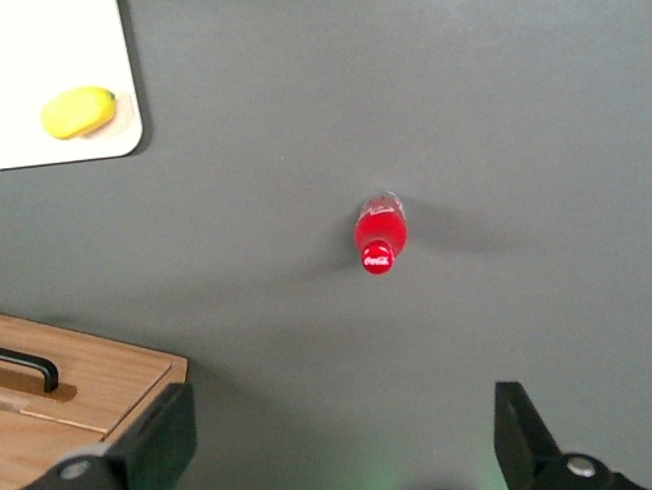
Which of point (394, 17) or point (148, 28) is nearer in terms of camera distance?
point (394, 17)

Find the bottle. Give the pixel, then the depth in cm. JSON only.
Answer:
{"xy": [380, 232], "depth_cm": 45.8}

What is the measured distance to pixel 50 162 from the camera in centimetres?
63.8

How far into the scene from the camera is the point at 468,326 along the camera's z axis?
631 mm

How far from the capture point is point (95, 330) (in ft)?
2.279

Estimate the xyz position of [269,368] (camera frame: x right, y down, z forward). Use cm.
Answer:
(-7.2, 16.0, 68.0)

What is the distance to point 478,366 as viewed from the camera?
0.644 meters

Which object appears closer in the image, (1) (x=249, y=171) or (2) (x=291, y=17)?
(2) (x=291, y=17)

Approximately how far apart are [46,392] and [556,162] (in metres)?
0.621

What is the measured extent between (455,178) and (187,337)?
39.6cm

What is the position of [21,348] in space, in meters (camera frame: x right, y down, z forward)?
(-0.362, 0.123, 0.647)

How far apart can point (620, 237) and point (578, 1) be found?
0.275 meters

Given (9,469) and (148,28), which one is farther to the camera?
(148,28)

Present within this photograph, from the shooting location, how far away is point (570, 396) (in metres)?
0.641

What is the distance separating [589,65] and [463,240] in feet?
0.796

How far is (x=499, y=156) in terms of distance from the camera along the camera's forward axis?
57.2 centimetres

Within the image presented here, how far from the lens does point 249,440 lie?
0.712 m

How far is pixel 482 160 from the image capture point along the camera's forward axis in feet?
1.888
